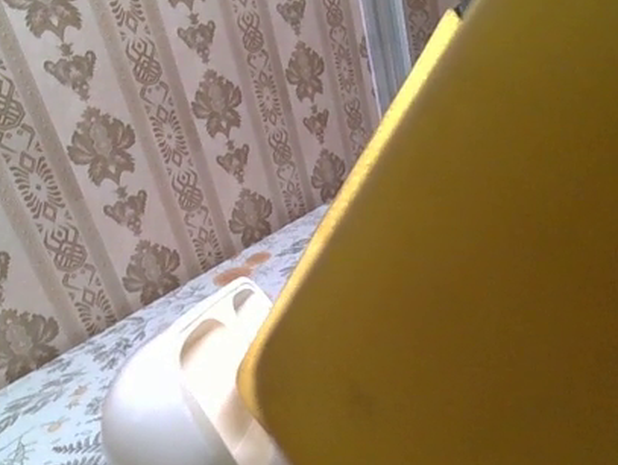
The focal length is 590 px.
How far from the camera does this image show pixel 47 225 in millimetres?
553

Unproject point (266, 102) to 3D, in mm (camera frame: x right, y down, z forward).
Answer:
(-49, -152, 716)

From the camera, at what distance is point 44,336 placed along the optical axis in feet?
1.834

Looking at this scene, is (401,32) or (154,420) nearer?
(154,420)

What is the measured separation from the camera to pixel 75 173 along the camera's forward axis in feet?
1.855

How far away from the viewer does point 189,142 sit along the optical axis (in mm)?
647

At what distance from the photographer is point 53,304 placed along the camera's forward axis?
0.562 meters

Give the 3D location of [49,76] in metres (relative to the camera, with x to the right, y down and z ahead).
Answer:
(-0.224, -0.134, 0.542)

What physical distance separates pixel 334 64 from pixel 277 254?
284 millimetres

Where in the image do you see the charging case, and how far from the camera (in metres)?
[172,426], 0.050 metres

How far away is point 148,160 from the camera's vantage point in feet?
2.022

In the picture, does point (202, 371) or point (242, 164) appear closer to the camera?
point (202, 371)

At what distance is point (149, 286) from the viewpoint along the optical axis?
63.0 cm

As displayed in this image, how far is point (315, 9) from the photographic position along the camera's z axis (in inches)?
29.70

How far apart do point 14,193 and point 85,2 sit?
0.597 ft

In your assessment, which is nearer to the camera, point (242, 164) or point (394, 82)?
point (242, 164)

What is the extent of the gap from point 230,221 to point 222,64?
172mm

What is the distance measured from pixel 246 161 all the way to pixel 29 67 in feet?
0.808
